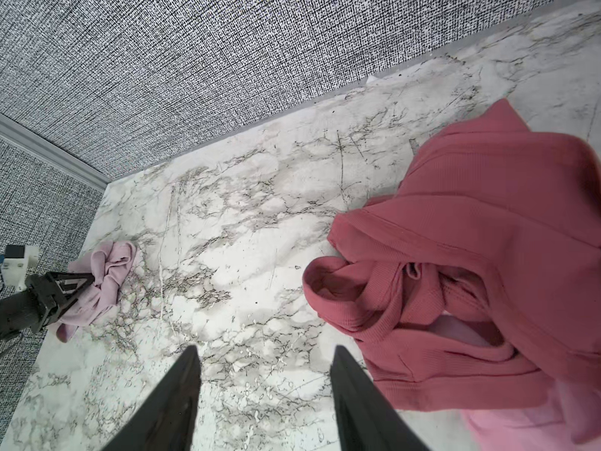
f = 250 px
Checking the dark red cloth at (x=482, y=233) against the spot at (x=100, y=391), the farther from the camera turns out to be the spot at (x=100, y=391).
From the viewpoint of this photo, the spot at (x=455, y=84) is 0.354 metres away.
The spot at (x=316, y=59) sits 0.426 metres from the camera.
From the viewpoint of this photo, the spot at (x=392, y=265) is 0.239 metres away.
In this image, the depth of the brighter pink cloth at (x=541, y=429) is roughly 0.179 metres.
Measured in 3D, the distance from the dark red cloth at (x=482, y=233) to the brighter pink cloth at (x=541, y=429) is 0.113 metres.
